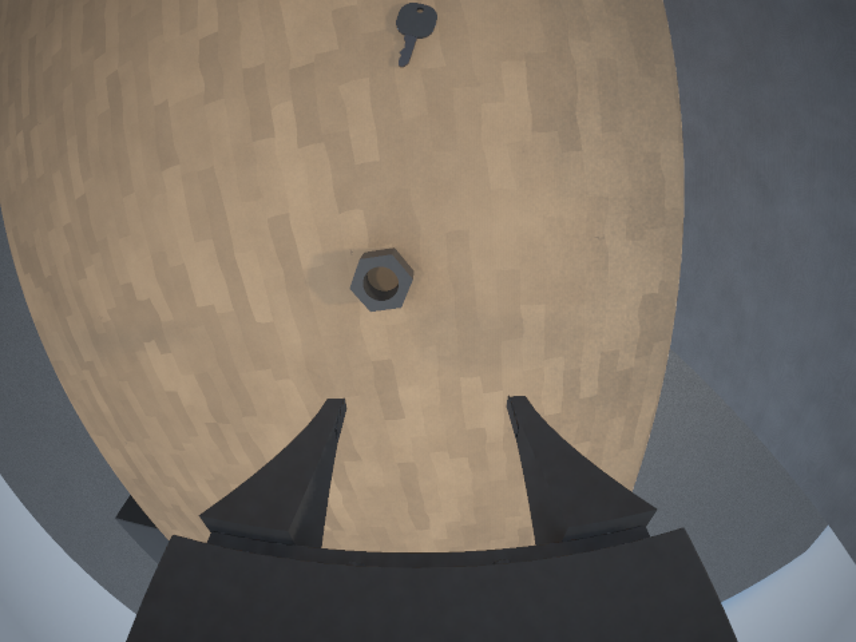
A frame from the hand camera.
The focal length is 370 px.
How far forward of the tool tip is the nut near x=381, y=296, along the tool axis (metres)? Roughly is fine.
About 0.09 m

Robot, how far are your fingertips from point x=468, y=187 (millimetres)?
About 125 mm

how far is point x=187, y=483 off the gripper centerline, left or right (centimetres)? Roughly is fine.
Left: 26 cm

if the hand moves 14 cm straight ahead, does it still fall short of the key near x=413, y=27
Nope

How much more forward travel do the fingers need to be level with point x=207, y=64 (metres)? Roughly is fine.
About 0.10 m

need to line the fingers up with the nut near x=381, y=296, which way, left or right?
Left

